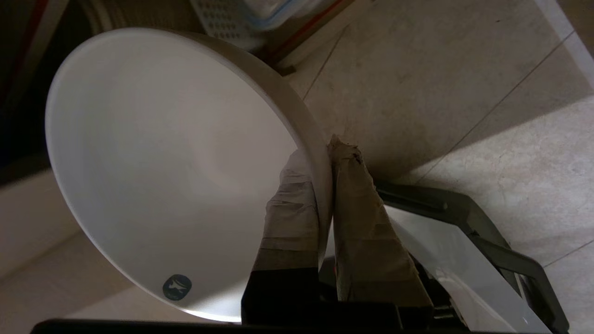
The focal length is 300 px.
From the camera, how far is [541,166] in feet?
1.903

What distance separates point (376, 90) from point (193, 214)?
56.9cm

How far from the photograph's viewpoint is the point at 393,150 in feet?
2.229

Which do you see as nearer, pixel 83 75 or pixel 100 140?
pixel 83 75

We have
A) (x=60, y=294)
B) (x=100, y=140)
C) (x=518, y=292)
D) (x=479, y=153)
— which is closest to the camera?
(x=100, y=140)

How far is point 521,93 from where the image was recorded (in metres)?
0.541

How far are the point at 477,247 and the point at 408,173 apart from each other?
0.253 meters

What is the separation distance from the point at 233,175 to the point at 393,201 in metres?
0.386

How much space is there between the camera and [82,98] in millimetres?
112

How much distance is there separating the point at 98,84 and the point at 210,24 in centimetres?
37.2

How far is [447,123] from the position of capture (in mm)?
612

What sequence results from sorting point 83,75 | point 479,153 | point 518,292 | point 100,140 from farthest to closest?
1. point 479,153
2. point 518,292
3. point 100,140
4. point 83,75

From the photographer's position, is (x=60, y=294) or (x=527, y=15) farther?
(x=60, y=294)

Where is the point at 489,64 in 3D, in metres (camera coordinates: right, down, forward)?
(0.348, -0.190, 0.541)

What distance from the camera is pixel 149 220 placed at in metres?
0.140

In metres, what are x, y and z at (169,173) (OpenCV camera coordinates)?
(-0.062, 0.002, 0.142)

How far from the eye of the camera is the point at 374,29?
0.588 meters

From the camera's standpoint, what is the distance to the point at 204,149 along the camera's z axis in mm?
141

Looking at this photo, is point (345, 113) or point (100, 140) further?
point (345, 113)

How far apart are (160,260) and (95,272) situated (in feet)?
3.444

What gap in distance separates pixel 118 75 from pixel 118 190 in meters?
0.052

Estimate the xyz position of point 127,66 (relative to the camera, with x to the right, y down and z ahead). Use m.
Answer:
(-0.063, -0.037, 0.108)

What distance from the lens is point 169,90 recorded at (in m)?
0.121
